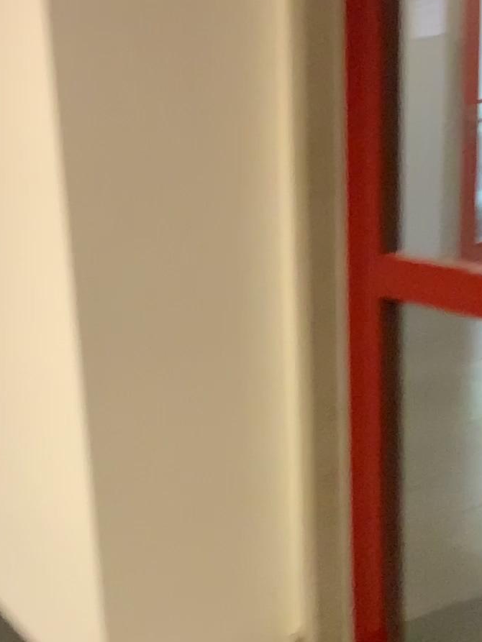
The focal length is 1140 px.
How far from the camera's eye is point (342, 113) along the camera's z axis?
2417mm

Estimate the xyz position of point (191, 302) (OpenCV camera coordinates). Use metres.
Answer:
(-0.11, -0.04, 2.59)

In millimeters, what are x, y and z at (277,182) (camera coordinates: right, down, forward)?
(81, -310, 2625)

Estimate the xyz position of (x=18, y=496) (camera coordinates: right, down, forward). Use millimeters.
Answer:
(-546, 429, 2752)

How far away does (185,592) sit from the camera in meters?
2.73

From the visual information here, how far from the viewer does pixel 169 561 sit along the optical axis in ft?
8.80

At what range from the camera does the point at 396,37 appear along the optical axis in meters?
2.79

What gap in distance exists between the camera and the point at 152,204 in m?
2.50

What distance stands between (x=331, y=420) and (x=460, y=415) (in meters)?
0.58

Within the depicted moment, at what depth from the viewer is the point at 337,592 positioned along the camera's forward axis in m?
2.72

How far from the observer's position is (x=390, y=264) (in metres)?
2.38

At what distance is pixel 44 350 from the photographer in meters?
2.49

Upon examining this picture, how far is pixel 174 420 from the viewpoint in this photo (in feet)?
8.60
